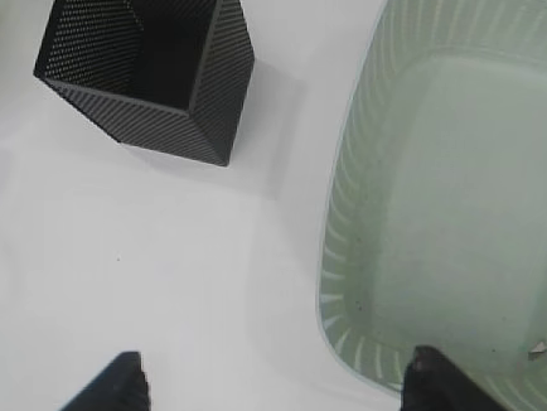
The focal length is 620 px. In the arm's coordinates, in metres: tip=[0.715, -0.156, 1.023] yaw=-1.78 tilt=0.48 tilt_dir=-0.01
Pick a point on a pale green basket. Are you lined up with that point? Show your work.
Pale green basket: at (503, 222)
Going straight down, the gripper lands at: (303, 296)
Offset right in the image: about 0.113 m
Offset up in the image: about 0.042 m
Image right, in the arm's axes = (cos(yaw), sin(yaw)) = (cos(-1.78), sin(-1.78)) = (-0.208, -0.978)
Image up, in the arm's axes = (-sin(yaw), cos(yaw)) = (0.978, -0.208)
Move = offset right * image right + offset up * image up = 0.113 * (-0.208, -0.978) + 0.042 * (0.978, -0.208) = (0.018, -0.119) m
Target = tip + move = (0.715, -0.156) + (0.018, -0.119) = (0.733, -0.275) m
Distance to move = sqrt(0.018^2 + (-0.119)^2) = 0.120 m
Lined up (within 0.02 m)? 0.120 >= 0.02, so no
